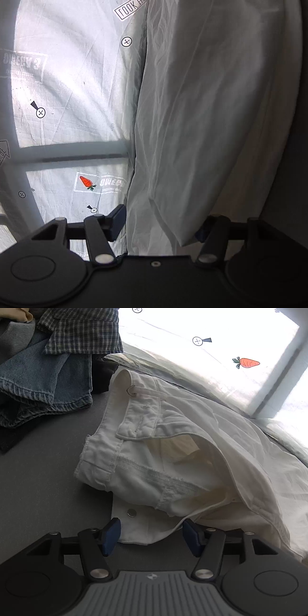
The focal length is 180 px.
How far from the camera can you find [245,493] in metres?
0.146

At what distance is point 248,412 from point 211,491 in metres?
0.416

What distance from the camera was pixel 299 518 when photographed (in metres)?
0.241

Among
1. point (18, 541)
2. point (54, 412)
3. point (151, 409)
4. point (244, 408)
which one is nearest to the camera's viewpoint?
point (18, 541)

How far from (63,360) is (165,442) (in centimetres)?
20.5

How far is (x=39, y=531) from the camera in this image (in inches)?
5.19

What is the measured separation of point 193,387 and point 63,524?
1.489 ft

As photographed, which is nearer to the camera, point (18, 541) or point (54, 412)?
point (18, 541)

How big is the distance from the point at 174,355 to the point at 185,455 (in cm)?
40.2

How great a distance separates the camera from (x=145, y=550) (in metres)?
0.153

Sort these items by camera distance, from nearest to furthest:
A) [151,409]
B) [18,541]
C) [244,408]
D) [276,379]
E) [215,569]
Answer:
[215,569]
[18,541]
[151,409]
[276,379]
[244,408]

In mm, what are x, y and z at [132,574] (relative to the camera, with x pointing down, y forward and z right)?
(42, 56, -8)

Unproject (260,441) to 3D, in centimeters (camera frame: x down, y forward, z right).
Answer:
(-4.9, 32.4, 22.3)

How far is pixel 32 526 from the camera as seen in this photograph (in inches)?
5.21

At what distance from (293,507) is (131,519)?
31.3 centimetres

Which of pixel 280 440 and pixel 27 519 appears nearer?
pixel 27 519

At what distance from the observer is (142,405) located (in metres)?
0.194

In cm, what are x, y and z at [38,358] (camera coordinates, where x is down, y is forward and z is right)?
(-16.0, 18.5, -16.8)

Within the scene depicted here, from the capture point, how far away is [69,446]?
20.9 centimetres

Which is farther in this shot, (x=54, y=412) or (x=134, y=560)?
(x=54, y=412)

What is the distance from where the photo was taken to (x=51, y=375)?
0.196 meters

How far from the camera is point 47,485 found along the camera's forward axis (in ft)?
0.544

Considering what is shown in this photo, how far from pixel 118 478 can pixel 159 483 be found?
35mm
